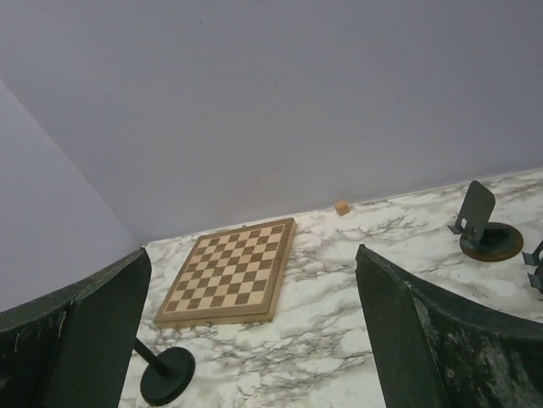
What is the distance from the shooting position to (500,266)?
57.4cm

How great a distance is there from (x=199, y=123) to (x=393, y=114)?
0.438 metres

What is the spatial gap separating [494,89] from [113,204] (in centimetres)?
102.7

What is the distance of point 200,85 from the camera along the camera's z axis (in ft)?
2.624

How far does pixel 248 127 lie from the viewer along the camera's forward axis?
83.4 centimetres

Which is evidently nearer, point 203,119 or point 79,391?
point 79,391

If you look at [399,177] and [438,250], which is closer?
[438,250]

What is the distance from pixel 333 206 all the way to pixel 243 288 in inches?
12.37

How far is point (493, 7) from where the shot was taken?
0.589m

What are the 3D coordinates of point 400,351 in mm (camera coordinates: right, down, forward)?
(37, 42, 101)

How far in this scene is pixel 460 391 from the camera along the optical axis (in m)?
0.070

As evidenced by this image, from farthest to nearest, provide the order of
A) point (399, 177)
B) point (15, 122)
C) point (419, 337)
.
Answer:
point (15, 122)
point (399, 177)
point (419, 337)

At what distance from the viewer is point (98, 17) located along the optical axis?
2.506 feet

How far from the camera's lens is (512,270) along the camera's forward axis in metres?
0.561

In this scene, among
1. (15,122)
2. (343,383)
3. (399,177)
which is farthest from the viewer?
(15,122)

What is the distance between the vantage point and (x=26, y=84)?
91.5 centimetres

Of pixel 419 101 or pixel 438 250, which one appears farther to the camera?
pixel 419 101

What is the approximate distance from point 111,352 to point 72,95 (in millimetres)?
967

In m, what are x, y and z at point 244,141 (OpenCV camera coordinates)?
(-0.064, -0.149, 0.858)

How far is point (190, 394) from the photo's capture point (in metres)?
0.616

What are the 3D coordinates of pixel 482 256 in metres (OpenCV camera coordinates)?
(0.352, 0.088, 0.597)

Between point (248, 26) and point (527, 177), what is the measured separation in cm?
62.3

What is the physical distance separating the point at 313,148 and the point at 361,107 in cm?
14.2
